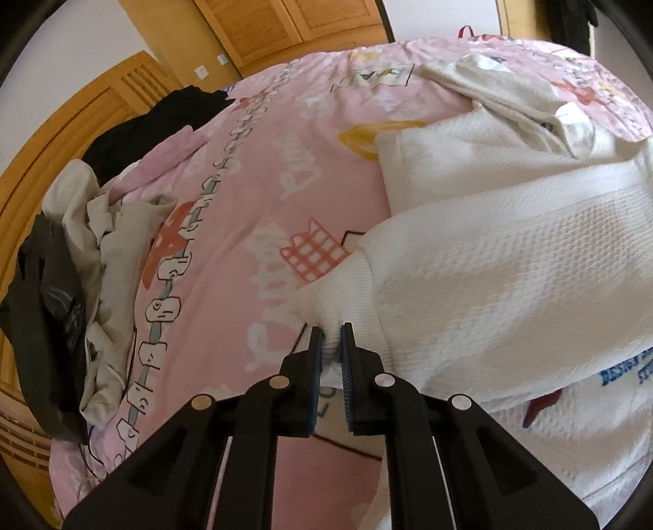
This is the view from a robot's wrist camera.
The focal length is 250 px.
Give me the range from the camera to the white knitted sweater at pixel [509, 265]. Somewhere near 12.7 cm.
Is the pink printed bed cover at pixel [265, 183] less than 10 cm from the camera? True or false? false
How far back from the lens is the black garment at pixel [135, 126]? Close to 56.9 cm.
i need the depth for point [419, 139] The camera is 22.5 cm from point [419, 139].
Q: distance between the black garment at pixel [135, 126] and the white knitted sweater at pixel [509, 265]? About 102.9 cm.
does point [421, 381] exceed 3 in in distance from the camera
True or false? true
